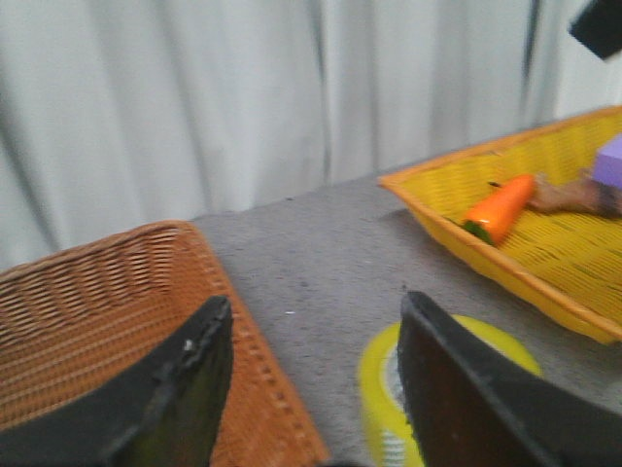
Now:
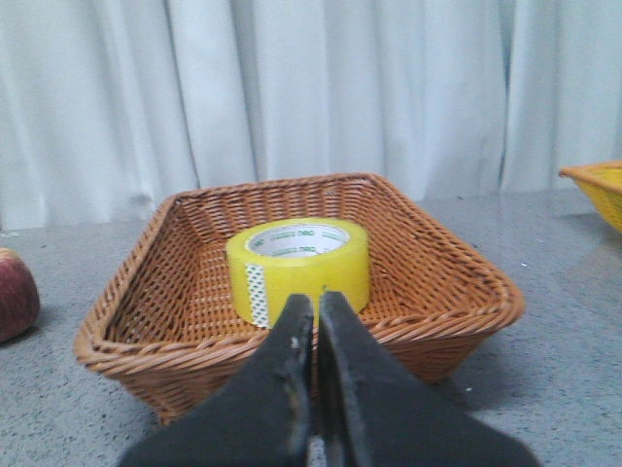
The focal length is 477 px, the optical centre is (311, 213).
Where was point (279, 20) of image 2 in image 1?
[19, 31]
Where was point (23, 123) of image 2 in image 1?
out of view
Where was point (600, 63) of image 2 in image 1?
[408, 39]
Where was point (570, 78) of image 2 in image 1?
[382, 56]
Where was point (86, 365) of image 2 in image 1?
out of view
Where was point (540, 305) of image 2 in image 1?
hidden
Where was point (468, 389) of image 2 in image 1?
out of view
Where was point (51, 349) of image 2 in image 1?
out of view
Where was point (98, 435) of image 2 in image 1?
out of view
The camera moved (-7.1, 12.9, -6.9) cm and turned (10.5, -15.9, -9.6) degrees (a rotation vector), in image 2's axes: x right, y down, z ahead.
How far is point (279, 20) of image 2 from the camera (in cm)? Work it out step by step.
Same point in image 1: (19, 31)
Lens distortion: small
Corrected for the turn = (19, 31) rotated by (-10.5, 15.9, 9.6) degrees = (209, 111)
Shift in y = 111 − 20 = 91 px
Pixels from centre = 111 − 213 = -102 px
Depth = (focal length × move down − pixels from centre × move ahead) ÷ shift = (477 × 12.9 − (-102) × (-6.9)) ÷ 91 = (6153.3 − 703.8) ÷ 91 = 5449.5 ÷ 91 = 59.9 cm
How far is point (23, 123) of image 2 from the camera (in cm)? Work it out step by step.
Same point in image 1: out of view, so can't triangulate
Depth by eye ≈ 62.4 cm
